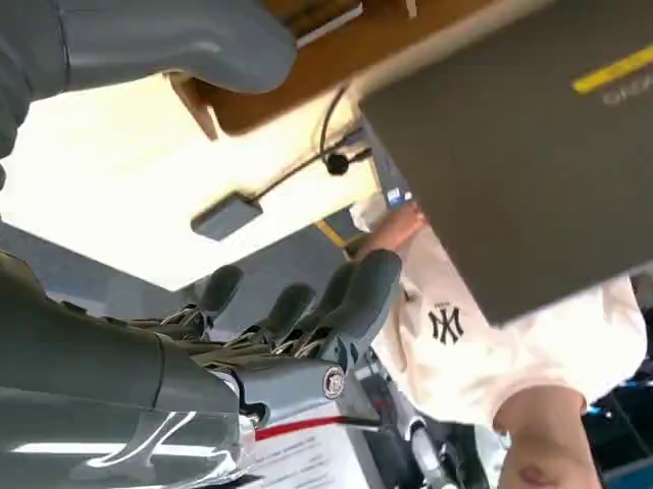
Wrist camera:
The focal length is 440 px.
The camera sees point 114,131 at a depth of 35.8 centimeters.
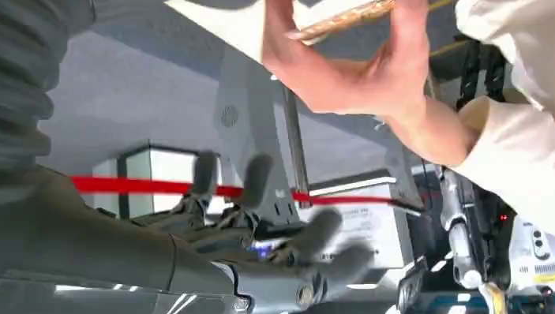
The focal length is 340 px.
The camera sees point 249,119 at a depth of 136.5 centimeters.
